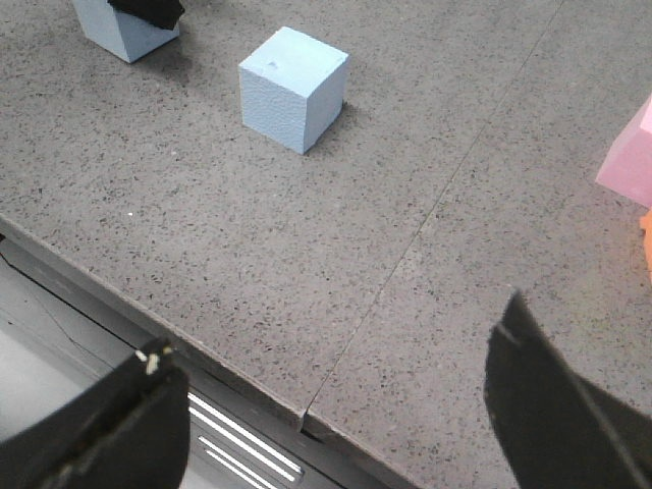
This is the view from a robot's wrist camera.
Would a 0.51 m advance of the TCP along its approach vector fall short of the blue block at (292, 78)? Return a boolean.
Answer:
False
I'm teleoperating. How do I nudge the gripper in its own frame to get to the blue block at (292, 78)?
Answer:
Left 27 mm, up 48 mm, forward 280 mm
